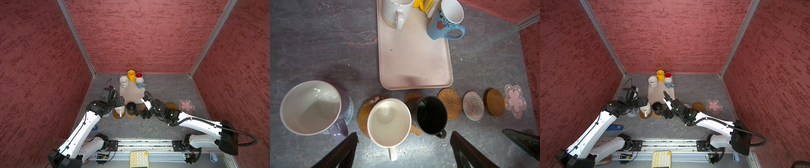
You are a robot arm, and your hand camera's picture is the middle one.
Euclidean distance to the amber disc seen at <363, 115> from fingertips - 19.8 centimeters
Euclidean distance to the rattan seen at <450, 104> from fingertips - 30.5 centimeters
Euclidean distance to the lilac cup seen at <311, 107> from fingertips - 23.7 centimeters
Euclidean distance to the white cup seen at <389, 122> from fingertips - 18.2 centimeters
